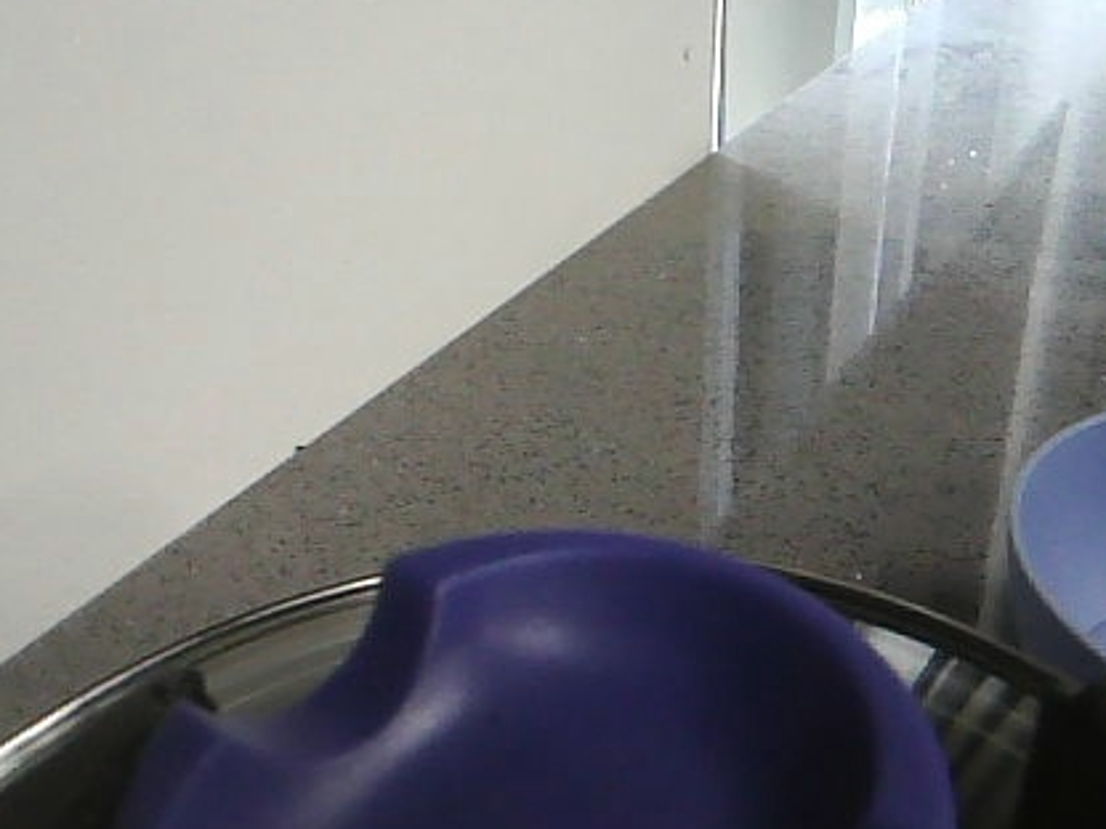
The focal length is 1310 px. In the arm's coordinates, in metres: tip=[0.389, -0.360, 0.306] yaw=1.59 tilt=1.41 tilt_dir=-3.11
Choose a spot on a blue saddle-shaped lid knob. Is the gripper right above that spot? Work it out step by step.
Blue saddle-shaped lid knob: pixel (599, 825)
Going straight down, the gripper lands at: (629, 770)
Gap right in the picture ≈ -0.002 m
Gap up in the picture ≈ -0.013 m
Picture right, in the arm's axes = (cos(yaw), sin(yaw)) = (cos(1.59), sin(1.59)) = (-0.019, 1.000)
Picture up, in the arm's axes = (-sin(yaw), cos(yaw)) = (-1.000, -0.019)
Move = gap right · picture right + gap up · picture up = -0.002 · (-0.019, 1.000) + (-0.013) · (-1.000, -0.019) = (0.013, -0.002) m
New position = tip + move = (0.389, -0.360) + (0.013, -0.002) = (0.402, -0.362) m
Length of the move = √(0.013² + (-0.002)²) = 0.013 m
Lined up (within 0.02 m)? 0.013 < 0.02, so yes
